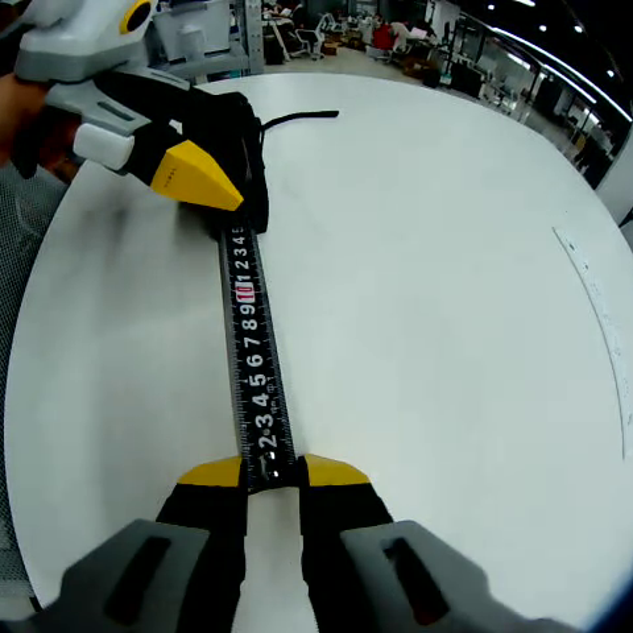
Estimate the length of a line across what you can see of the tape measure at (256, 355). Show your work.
True span ≈ 2.2 cm
Edges: (230, 360), (276, 352)
Span in the image = √((276 - 230)² + (360 - 352)²) = 47 px
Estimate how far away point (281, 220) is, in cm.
18.5
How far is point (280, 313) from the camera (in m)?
0.156
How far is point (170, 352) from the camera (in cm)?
14.8
